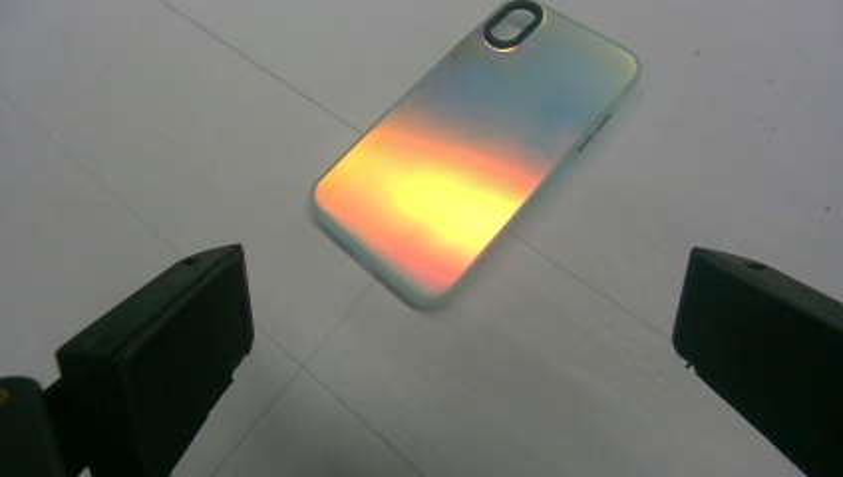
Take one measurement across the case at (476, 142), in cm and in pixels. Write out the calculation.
Physical size ~ 7.7 cm
Edges: (413, 85), (535, 194)
Size in pixels = sqrt((535 - 413)**2 + (194 - 85)**2) = 164 px
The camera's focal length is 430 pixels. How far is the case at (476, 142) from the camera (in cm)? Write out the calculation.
Distance from the camera = focal length * physical size / size in pixels = 430 * 7.7 / 164 = 20.2 cm
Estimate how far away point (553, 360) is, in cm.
16.1
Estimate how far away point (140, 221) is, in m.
0.192
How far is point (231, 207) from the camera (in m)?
0.192
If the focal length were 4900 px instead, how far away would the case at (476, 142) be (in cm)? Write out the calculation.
Distance from the camera = focal length * physical size / size in pixels = 4900 * 7.7 / 164 = 230.1 cm
